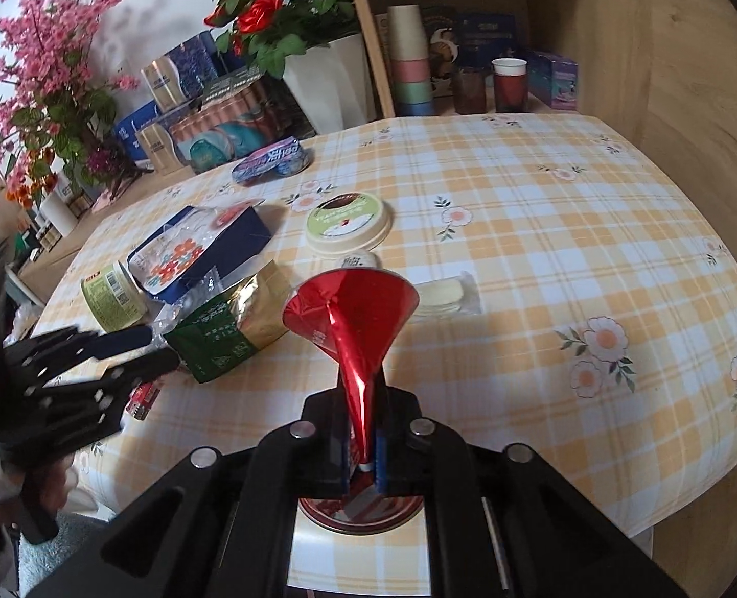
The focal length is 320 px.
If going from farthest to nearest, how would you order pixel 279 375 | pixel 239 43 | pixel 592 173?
pixel 239 43
pixel 592 173
pixel 279 375

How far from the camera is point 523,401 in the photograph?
0.571 feet

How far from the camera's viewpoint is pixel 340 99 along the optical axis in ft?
1.547

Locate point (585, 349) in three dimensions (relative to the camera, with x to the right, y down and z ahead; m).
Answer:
(0.153, 0.036, 0.182)

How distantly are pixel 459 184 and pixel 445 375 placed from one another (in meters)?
0.223

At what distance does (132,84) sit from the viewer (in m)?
0.535

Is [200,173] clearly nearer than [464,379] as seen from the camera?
No

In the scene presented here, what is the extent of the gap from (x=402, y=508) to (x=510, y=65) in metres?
0.637

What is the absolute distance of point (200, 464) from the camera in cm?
6.1

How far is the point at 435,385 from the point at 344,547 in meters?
0.118

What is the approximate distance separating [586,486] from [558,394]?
0.066m

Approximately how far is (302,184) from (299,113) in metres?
0.407

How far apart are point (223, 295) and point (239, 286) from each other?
15 mm

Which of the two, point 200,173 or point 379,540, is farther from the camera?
point 200,173

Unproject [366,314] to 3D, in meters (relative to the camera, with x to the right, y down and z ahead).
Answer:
(-0.001, 0.005, 0.098)

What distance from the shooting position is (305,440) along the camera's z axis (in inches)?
2.96

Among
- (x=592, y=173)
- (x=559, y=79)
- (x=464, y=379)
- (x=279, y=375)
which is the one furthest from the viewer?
(x=559, y=79)

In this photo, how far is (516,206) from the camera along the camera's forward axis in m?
0.285

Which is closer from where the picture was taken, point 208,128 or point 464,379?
point 464,379

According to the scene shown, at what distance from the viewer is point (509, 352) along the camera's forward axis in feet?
0.645

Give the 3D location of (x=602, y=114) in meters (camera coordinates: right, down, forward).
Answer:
(0.457, -0.350, 0.401)

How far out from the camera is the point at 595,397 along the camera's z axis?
0.524ft

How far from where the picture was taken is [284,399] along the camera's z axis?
0.209 meters
